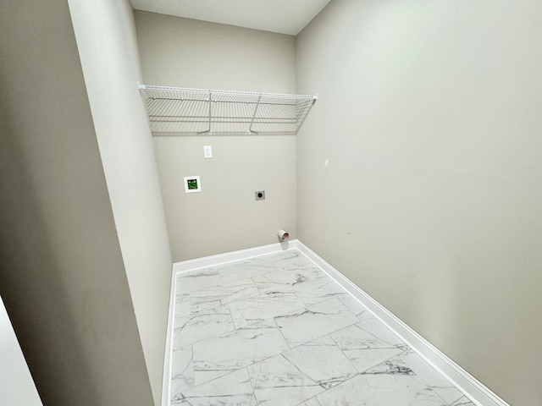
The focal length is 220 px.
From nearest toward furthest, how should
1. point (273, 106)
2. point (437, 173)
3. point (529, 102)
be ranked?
point (529, 102)
point (437, 173)
point (273, 106)

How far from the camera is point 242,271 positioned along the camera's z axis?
2.17 m

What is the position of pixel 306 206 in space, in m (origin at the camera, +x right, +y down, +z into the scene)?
(0.37, 0.04, 2.32)

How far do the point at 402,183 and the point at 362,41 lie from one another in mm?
938

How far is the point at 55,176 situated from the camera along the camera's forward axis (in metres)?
0.58

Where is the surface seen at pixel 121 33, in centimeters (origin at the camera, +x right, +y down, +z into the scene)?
(-76, -87, 112)

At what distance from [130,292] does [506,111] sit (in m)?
1.50

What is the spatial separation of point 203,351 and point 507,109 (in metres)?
1.88

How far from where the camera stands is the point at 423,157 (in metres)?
1.15

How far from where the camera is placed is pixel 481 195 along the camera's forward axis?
0.94 metres

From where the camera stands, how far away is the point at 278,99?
2.13 metres

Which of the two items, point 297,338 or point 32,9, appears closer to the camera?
point 32,9

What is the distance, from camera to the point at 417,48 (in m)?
1.10

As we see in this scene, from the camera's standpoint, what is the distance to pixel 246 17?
5.75 feet

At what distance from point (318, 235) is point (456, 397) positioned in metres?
1.34

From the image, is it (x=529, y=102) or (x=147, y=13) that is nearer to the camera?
(x=529, y=102)

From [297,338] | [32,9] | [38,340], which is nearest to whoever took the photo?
[32,9]

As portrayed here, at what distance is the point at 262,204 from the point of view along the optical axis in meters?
2.35

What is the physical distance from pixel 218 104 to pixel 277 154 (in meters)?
0.73

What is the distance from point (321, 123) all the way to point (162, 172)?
144cm

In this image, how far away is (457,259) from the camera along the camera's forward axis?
3.49 feet

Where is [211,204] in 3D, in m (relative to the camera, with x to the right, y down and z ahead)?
(-0.58, 0.01, 2.15)

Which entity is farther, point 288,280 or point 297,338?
point 288,280
